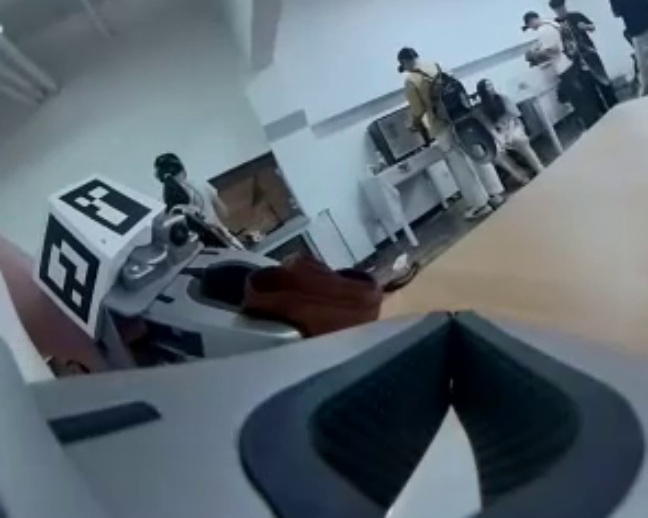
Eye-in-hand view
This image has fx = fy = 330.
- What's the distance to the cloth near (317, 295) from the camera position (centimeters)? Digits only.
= 22.1
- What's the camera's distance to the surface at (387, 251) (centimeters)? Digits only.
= 320.0
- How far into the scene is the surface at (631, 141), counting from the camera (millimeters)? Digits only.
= 411
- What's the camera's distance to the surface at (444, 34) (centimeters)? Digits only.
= 295.0
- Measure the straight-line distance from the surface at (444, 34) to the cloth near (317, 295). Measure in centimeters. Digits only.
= 390.1
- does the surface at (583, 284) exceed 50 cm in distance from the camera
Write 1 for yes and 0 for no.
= 0
